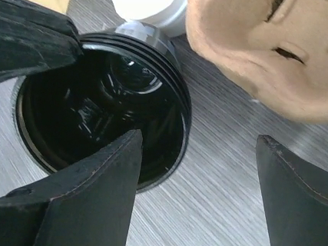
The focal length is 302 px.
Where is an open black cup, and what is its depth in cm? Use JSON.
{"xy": [102, 115], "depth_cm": 17.6}
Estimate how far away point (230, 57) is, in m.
0.140
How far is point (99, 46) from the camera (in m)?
0.130
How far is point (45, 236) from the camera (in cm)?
6.1
